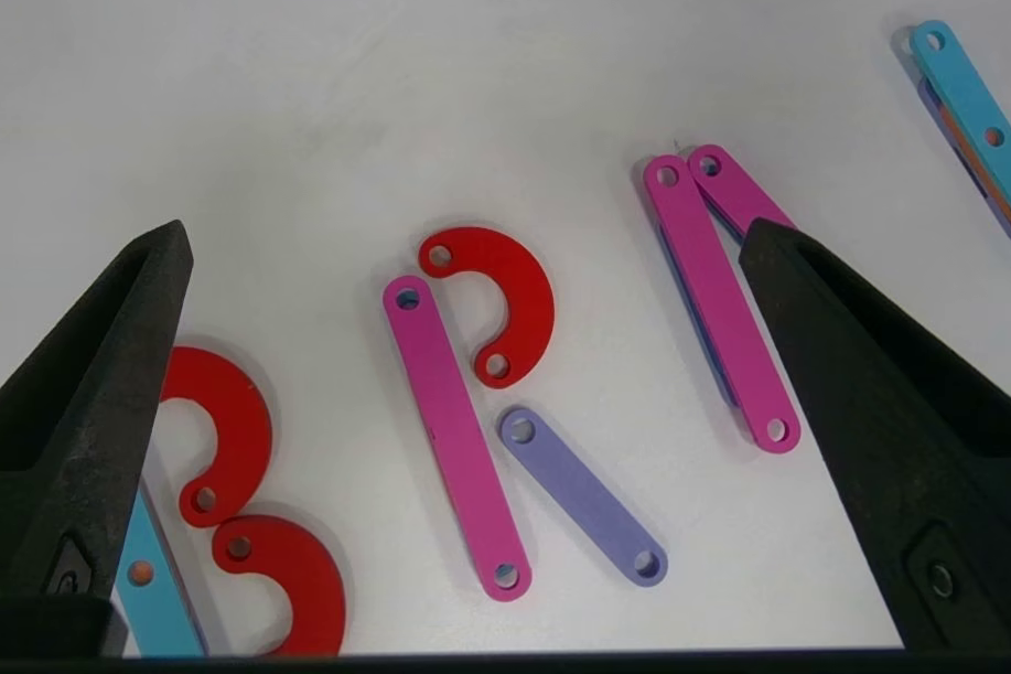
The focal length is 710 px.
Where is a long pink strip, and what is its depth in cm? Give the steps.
Pixel: (690, 234)
Opposite edges: (657, 158), (783, 451)
Size in the image = √((783 - 657)² + (451 - 158)²) = 319 px
True size ≈ 13.0 cm
Depth = focal length · true size / size in the image = 710 · 13.0 / 319 = 28.9 cm
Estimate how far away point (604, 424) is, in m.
0.292
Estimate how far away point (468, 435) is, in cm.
27.7
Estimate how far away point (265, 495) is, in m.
0.279
